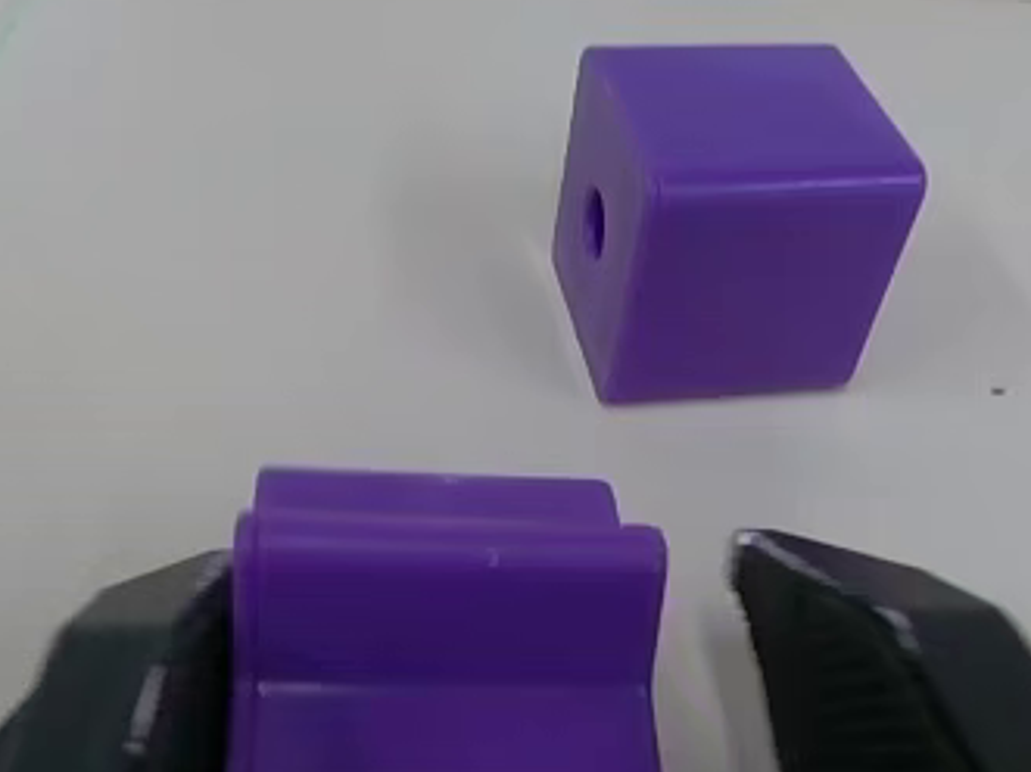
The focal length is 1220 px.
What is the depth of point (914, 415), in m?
0.138
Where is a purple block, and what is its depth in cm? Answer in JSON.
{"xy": [739, 200], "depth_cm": 11.8}
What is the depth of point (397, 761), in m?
0.089
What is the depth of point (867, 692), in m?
0.077
